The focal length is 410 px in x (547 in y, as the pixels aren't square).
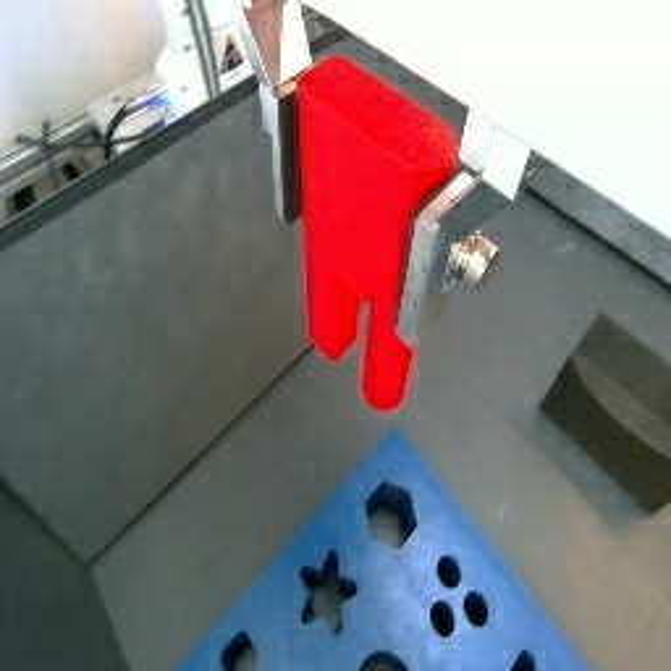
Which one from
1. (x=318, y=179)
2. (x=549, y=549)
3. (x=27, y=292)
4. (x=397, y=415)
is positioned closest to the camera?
(x=318, y=179)

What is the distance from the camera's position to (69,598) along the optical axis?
0.327m

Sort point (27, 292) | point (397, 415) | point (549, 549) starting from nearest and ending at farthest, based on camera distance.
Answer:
point (27, 292)
point (549, 549)
point (397, 415)

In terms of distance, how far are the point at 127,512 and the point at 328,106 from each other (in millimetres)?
367

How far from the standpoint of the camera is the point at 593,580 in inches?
14.07

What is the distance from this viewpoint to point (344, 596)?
349 millimetres

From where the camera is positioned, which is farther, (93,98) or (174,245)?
(93,98)

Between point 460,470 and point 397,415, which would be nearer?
point 460,470

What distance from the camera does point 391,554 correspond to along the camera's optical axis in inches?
12.76

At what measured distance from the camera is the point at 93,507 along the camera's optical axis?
36.8 centimetres

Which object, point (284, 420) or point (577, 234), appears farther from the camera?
point (577, 234)

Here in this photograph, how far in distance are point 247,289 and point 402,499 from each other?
219 mm

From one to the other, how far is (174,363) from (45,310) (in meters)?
0.110

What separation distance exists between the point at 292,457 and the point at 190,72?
407 mm

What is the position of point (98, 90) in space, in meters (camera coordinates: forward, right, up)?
(0.748, -0.423, 0.342)

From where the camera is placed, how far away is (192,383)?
40.8 centimetres

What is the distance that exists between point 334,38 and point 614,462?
1.479 feet

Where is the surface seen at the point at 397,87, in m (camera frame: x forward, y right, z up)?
(0.510, 0.086, 0.235)

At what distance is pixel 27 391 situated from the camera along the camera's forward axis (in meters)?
0.340

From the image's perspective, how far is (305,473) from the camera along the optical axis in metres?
0.409

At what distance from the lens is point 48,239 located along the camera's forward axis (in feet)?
1.124

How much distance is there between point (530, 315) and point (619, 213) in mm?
170

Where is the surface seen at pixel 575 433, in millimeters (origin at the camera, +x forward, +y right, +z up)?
(411, 250, -72)
